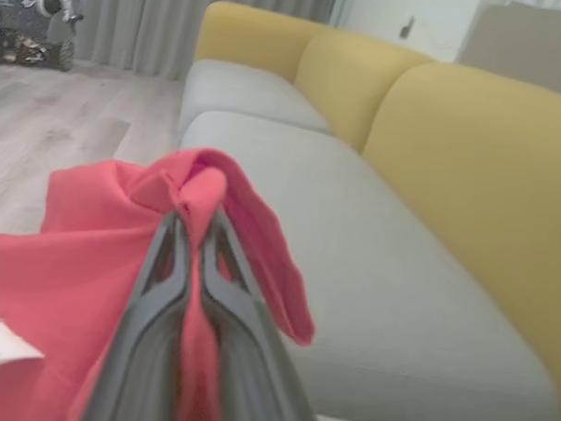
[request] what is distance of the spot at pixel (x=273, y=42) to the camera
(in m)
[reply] Its depth is about 2.69 m.
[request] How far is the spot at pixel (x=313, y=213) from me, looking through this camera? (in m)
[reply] The depth is 0.90 m.
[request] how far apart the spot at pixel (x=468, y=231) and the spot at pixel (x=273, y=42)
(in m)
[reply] roughly 2.00 m
